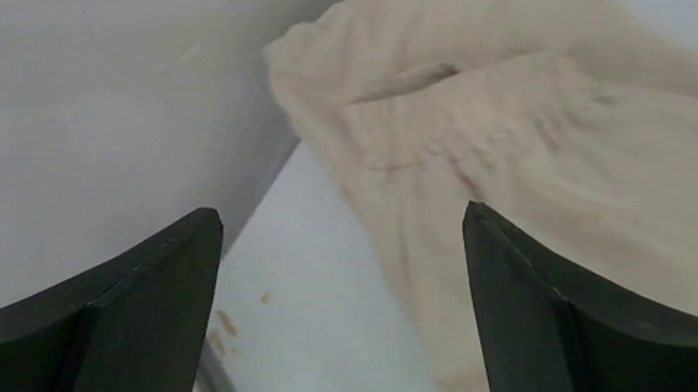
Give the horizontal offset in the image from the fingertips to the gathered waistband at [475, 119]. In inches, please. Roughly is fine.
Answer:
3in to the right
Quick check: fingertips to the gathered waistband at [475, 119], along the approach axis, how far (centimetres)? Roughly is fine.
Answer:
13cm
